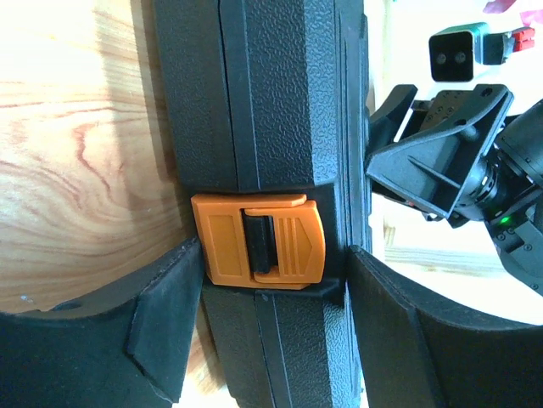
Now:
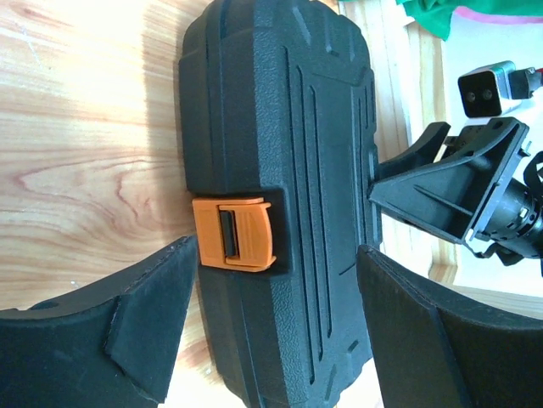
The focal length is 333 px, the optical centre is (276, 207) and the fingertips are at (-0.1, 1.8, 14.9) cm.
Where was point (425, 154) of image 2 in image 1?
[394, 118]
